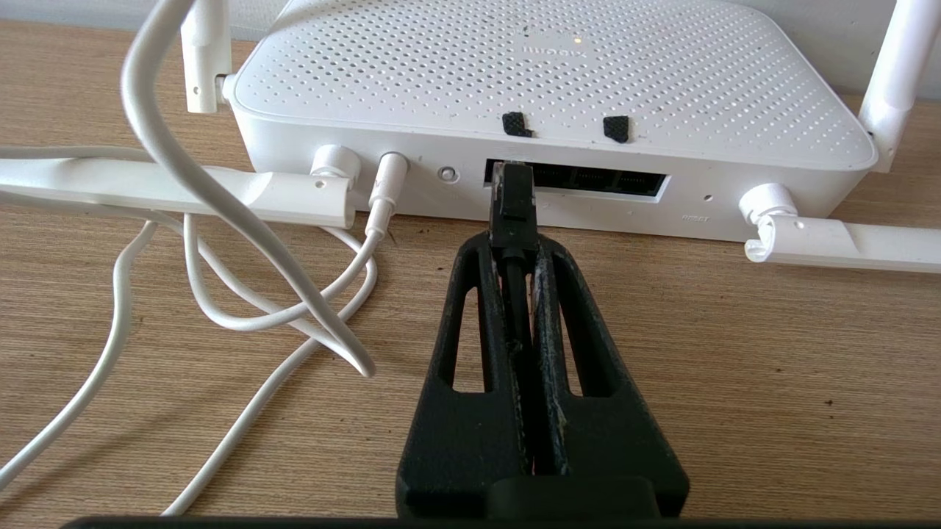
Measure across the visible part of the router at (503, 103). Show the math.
Physical size ≈ 21.4 cm
Endpoints: (224, 83), (866, 131)
Size in the image = √((866 - 224)² + (131 - 83)²) = 644 px
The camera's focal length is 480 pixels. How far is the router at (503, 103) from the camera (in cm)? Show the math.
Depth = focal length × physical size / size in the image = 480 × 21.4 / 644 = 16.0 cm
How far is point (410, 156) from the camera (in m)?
0.149
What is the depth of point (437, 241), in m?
0.164
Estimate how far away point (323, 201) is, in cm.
13.8
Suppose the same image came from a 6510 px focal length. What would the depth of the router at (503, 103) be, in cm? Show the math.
Depth = focal length × physical size / size in the image = 6510 × 21.4 / 644 = 216.3 cm
